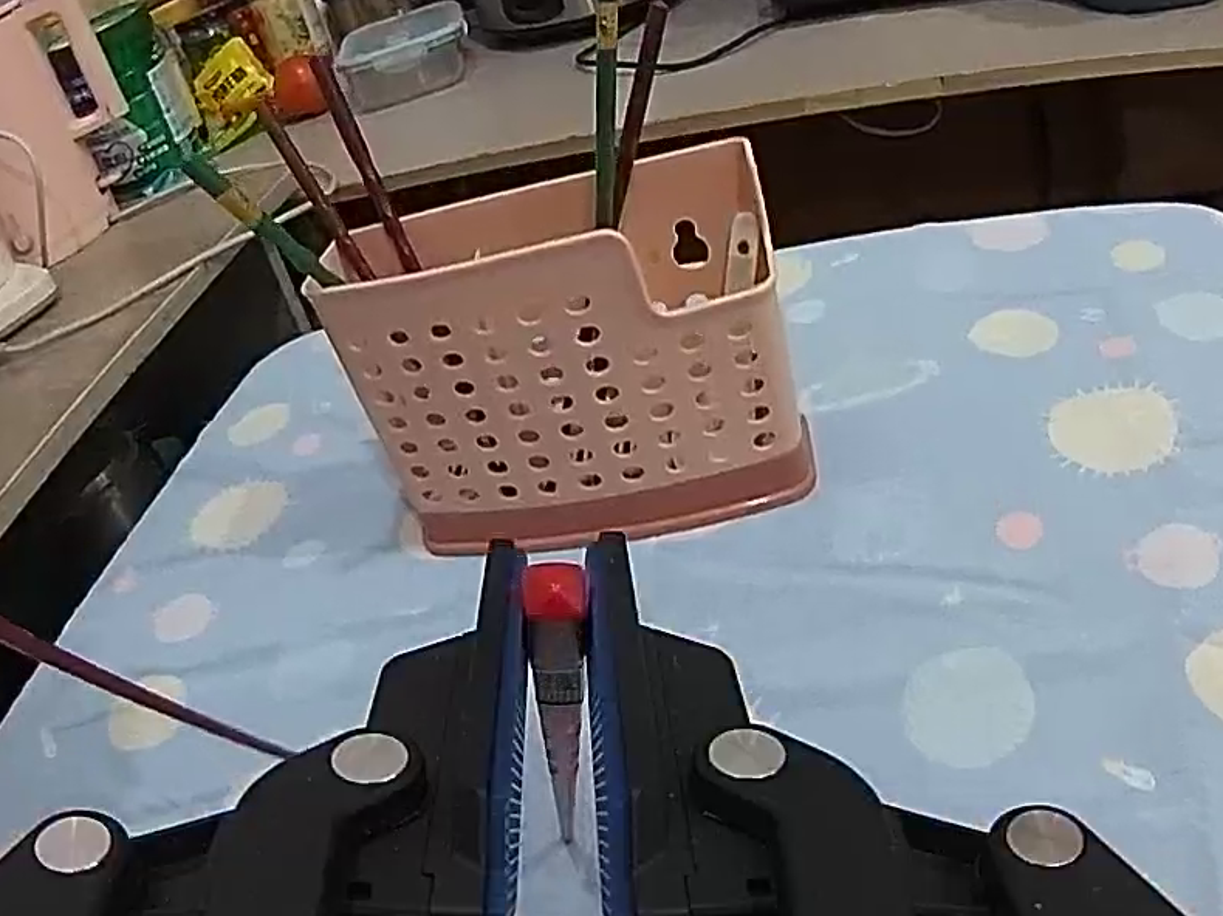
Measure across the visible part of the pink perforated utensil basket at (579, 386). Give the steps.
Real span ≈ 17.8 cm
Edge pixels: (369, 412), (780, 314)
Apparent span = sqrt((780 - 369)^2 + (412 - 314)^2) = 423 px
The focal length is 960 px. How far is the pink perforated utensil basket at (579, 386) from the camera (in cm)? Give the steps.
Depth = focal length * real span / apparent span = 960 * 17.8 / 423 = 40.4 cm
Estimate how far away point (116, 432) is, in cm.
75.7
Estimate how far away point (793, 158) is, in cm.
85.5
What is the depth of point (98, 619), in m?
0.467
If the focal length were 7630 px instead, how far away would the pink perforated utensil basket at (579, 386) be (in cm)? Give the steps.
Depth = focal length * real span / apparent span = 7630 * 17.8 / 423 = 321.1 cm
